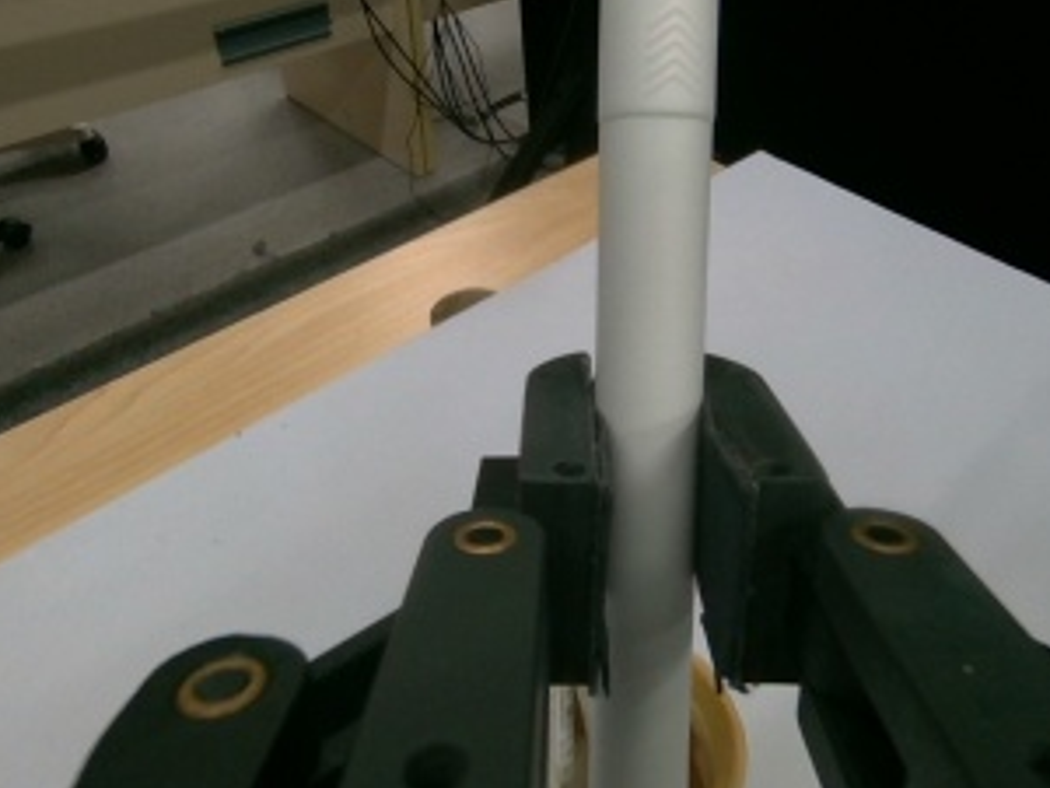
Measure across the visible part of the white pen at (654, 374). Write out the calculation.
Real size: about 1.3 cm
Endpoints: (596, 374), (701, 375)
Size in pixels = sqrt((701 - 596)^2 + (375 - 374)^2) = 105 px
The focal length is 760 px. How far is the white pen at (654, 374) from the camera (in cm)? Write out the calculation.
Distance = focal length * real size / size in pixels = 760 * 1.3 / 105 = 9.4 cm
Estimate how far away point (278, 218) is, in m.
1.567
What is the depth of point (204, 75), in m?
1.284
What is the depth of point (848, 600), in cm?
6.6
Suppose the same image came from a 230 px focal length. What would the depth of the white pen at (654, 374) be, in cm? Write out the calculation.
Distance = focal length * real size / size in pixels = 230 * 1.3 / 105 = 2.8 cm
